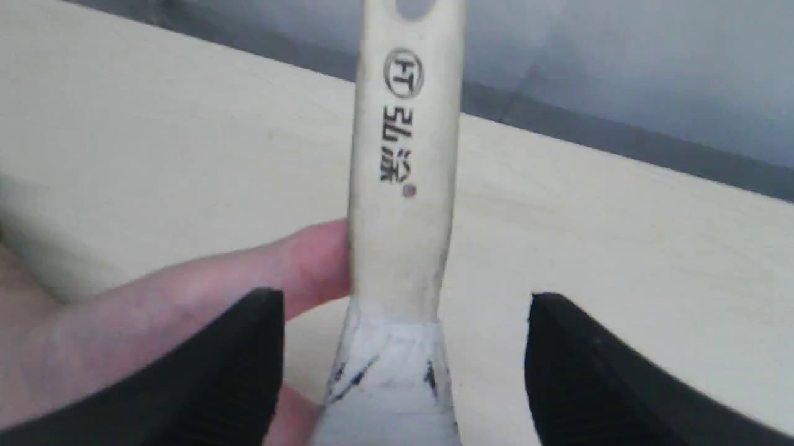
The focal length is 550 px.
Relative to the gripper's current aim, how far over and up or down is the paintbrush near (409, 166), in cm?
Answer: right: 0.0 / up: 3.6
Can you tell how far the paintbrush near (409, 166) is from the camera, in cm? Number only.
Answer: 11.1
